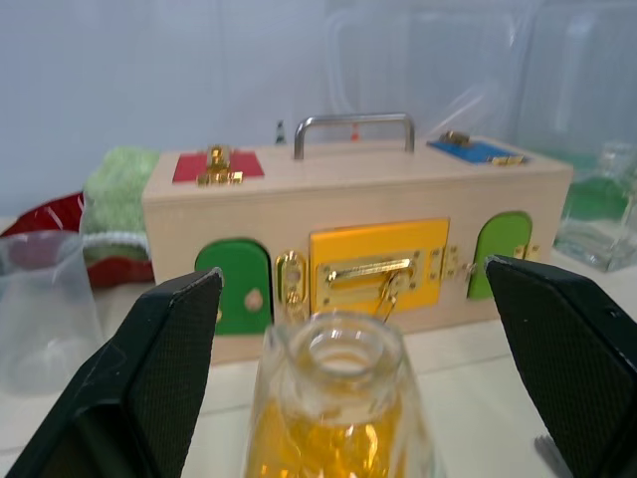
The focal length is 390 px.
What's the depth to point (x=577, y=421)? About 6.8 cm.
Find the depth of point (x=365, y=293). About 27.9 cm.
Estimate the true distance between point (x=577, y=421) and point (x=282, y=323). About 21.8 cm.
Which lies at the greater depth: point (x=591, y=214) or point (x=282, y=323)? Point (x=591, y=214).
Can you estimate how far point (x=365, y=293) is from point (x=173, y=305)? About 21.9 cm.
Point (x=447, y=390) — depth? About 26.6 cm.
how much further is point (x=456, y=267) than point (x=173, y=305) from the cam About 22.9 cm.
